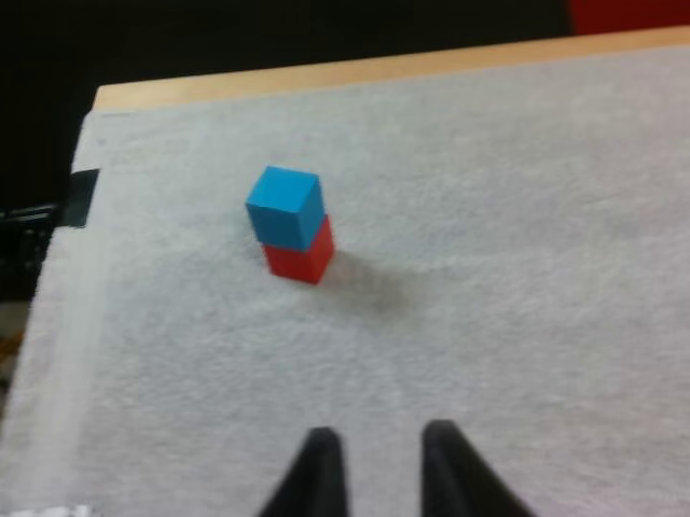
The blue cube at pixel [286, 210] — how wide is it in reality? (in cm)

Close to 5.6 centimeters.

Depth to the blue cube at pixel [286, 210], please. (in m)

About 0.428 meters.

